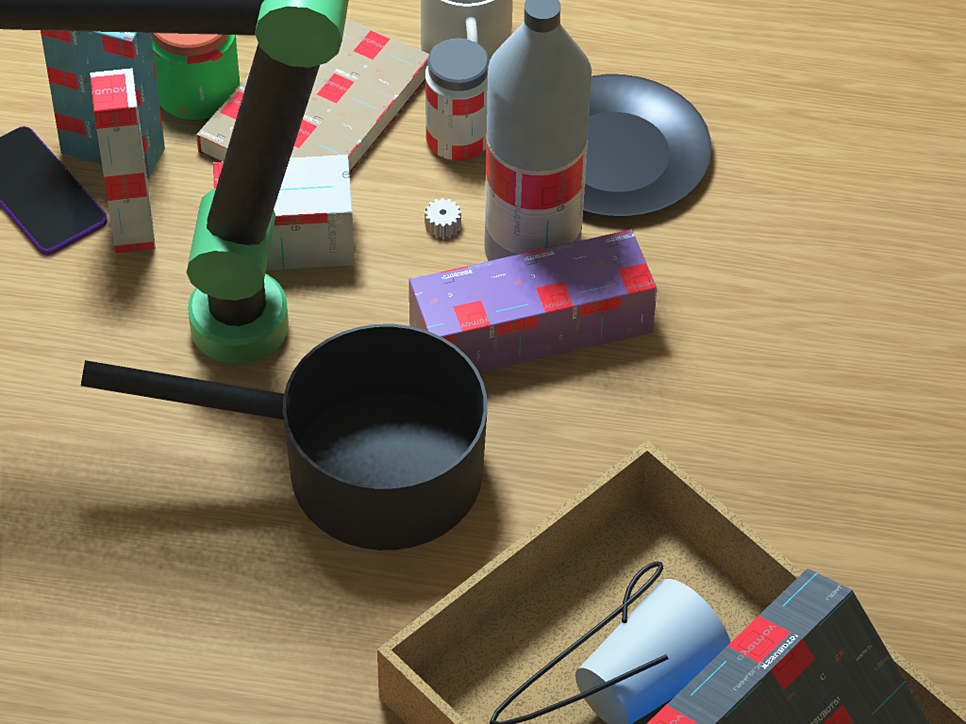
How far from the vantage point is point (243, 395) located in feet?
7.337

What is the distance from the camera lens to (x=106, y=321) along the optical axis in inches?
94.82

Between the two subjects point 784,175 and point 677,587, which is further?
point 784,175

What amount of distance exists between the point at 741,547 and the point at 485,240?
41.2 centimetres

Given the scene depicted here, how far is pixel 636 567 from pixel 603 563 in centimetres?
2.8

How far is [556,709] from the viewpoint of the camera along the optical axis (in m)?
2.104

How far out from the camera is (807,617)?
198.2 centimetres

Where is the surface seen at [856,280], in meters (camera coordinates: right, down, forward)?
(0.338, -0.074, 2.448)

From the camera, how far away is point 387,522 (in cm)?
223.0

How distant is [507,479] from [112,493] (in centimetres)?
33.7

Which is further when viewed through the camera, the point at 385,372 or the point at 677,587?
the point at 385,372

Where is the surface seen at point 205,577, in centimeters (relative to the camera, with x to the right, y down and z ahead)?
(-23.1, 17.9, 224.7)

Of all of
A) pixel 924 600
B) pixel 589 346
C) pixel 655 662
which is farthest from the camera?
pixel 589 346

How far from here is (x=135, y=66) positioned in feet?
7.853

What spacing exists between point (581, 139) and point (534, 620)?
0.417 m

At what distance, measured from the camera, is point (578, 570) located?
7.388ft

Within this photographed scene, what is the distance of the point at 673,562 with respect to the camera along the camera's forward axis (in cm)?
225.8
